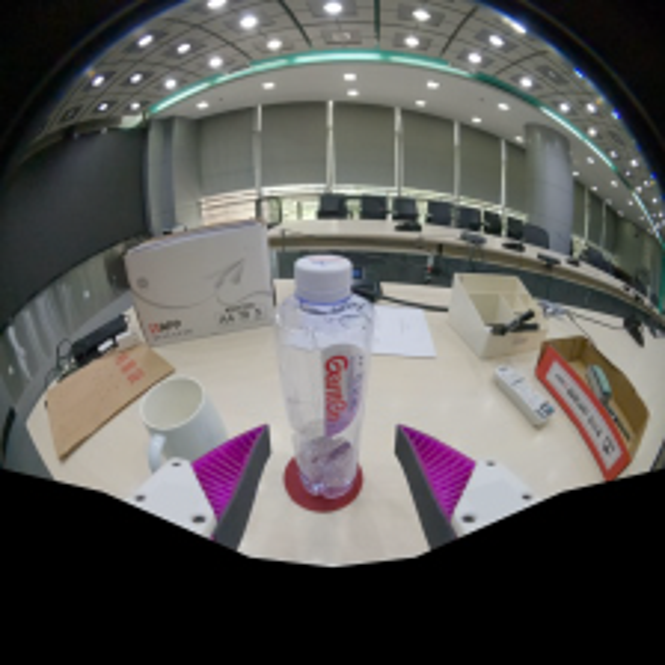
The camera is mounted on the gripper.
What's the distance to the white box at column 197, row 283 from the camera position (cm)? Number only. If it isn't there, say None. 45.7
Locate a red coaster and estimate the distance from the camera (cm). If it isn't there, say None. column 325, row 503, 23.2 centimeters
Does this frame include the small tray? Yep
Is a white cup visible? Yep
